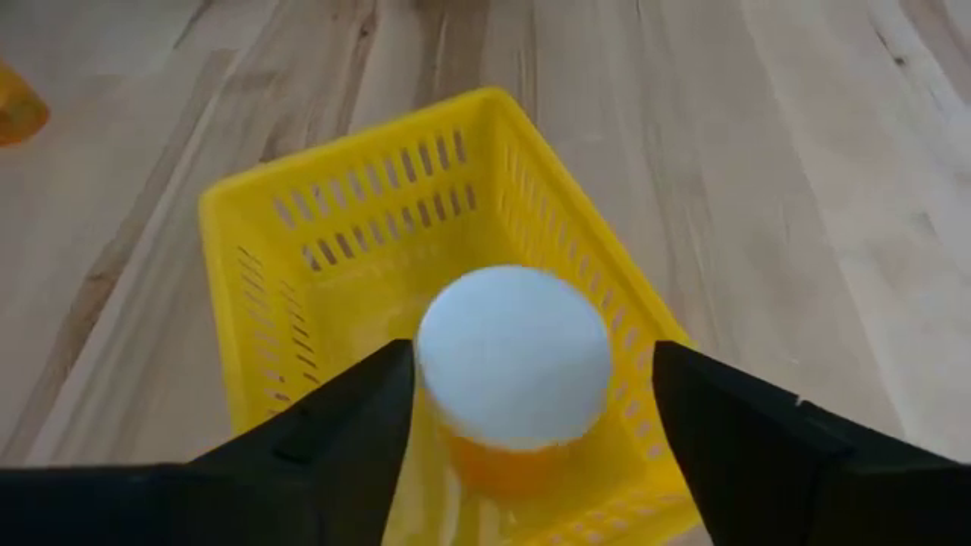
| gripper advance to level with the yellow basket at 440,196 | 10.6 centimeters. |
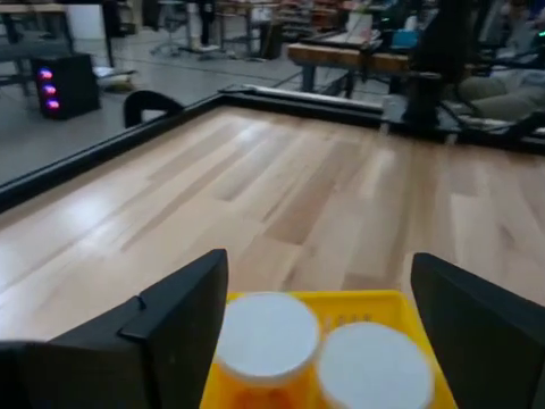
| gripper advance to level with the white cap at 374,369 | 2.0 centimeters. |
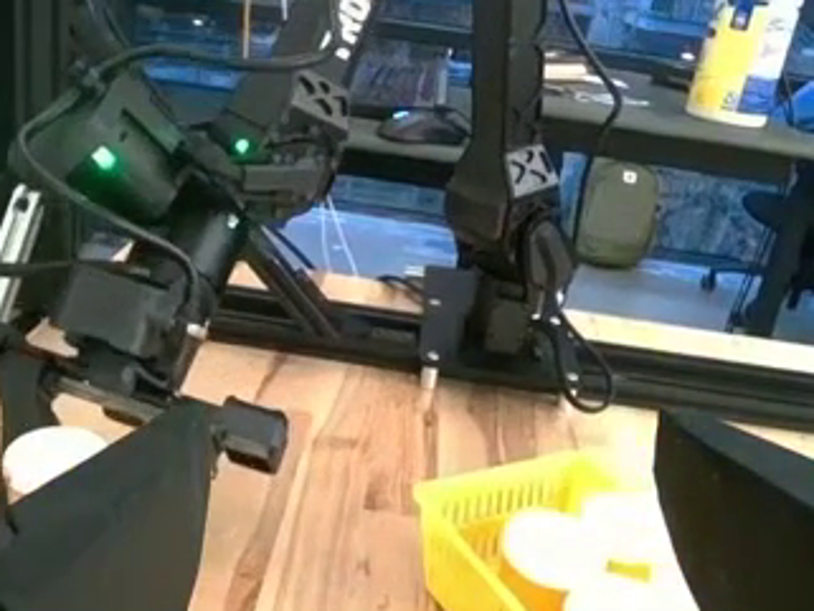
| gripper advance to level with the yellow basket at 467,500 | 26.1 centimeters. |
